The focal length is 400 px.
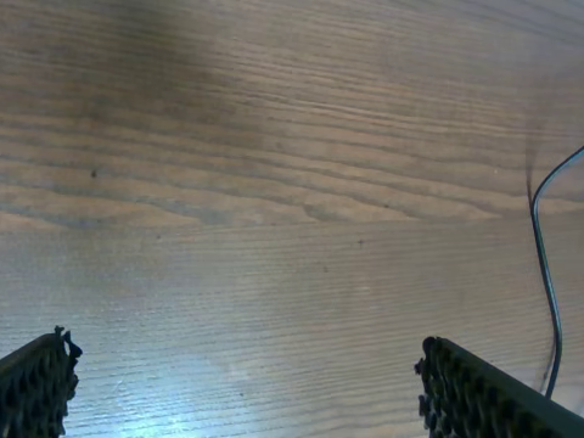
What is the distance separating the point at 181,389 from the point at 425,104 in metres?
0.309

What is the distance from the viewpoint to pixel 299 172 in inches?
11.92

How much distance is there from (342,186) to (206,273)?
0.421 feet

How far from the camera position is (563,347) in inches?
16.66

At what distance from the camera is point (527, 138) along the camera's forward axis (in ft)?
1.400

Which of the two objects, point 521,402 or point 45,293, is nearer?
point 521,402

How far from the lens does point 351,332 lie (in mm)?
312

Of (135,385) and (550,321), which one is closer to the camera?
(135,385)

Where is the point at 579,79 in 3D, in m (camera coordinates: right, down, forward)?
(0.324, -0.158, 0.475)

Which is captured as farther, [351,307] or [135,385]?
[351,307]

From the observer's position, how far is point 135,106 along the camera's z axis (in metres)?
0.252

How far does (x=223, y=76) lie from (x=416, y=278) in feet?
0.743

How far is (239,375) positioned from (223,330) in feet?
0.110

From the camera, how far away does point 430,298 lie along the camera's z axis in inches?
13.79

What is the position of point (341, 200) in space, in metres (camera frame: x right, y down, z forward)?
(0.038, -0.015, 0.318)

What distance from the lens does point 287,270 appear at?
29.2cm

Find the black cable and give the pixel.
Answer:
[540,248]

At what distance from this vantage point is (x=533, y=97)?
1.431ft
